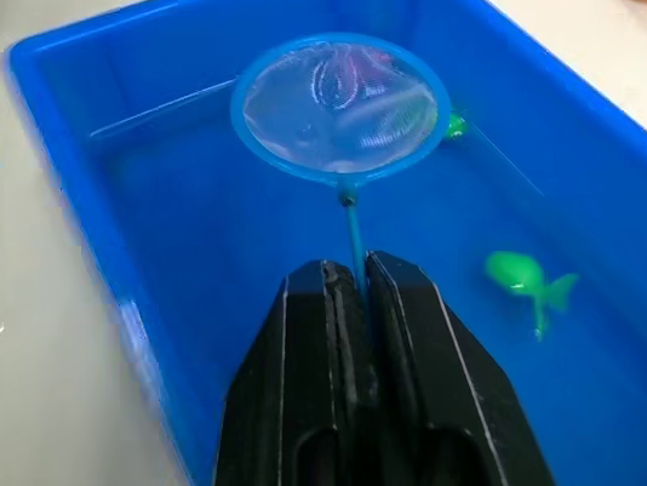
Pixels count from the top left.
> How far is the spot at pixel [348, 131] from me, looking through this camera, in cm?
roughly 15.7 cm
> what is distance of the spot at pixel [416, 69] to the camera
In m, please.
roughly 0.166 m
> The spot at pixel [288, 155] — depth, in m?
roughly 0.154 m
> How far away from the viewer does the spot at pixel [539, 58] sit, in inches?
roughly 7.5 in
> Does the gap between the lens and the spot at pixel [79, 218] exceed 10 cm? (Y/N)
Y
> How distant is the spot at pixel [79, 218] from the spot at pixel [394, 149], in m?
roughly 0.106 m
